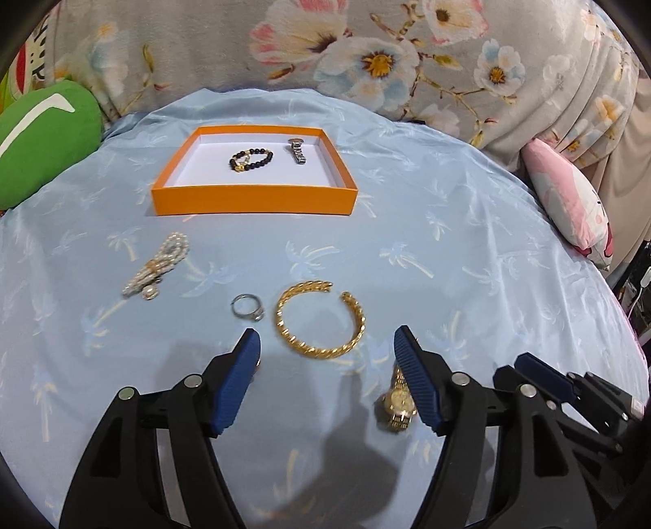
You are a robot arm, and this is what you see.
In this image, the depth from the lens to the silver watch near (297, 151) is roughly 0.34 m.
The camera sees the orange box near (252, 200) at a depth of 0.22 m.
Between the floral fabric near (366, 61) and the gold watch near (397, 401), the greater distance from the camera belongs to the floral fabric.
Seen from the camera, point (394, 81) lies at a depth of 0.42 m.
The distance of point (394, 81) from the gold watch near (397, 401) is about 0.57 m.
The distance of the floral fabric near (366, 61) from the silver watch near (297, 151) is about 0.28 m.
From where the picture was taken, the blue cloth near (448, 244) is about 0.26 m away.
